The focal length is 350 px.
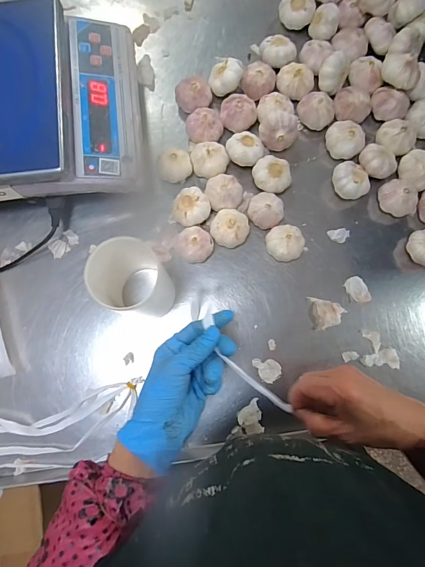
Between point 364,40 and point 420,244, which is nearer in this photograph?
point 420,244

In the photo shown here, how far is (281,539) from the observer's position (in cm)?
18.8

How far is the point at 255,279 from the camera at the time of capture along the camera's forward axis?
0.537m

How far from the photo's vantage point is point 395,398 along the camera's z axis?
344 millimetres

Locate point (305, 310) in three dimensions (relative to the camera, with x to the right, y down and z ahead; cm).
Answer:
(14.1, 4.2, 52.9)

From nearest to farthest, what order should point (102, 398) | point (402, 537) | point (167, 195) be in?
point (402, 537) → point (102, 398) → point (167, 195)

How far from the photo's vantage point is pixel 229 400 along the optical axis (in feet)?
1.670

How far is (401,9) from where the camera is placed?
58.2cm

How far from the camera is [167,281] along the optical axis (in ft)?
1.760

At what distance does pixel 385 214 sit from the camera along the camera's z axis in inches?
22.40

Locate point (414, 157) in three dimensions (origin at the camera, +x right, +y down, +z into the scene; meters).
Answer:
(0.315, -0.197, 0.544)

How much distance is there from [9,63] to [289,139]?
0.431 meters

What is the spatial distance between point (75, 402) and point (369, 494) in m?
0.405

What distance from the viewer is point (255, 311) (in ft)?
1.732

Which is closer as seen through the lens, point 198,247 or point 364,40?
point 198,247

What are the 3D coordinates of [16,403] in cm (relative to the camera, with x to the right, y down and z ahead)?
(-28.7, 17.6, 51.0)

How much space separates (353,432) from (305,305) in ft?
0.719

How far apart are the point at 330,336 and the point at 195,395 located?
0.251 metres

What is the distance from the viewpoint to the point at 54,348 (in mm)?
523

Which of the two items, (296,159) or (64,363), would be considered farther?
(296,159)

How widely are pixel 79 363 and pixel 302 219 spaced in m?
0.407

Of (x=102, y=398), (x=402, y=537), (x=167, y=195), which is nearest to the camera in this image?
(x=402, y=537)

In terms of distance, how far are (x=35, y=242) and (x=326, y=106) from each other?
1.667ft
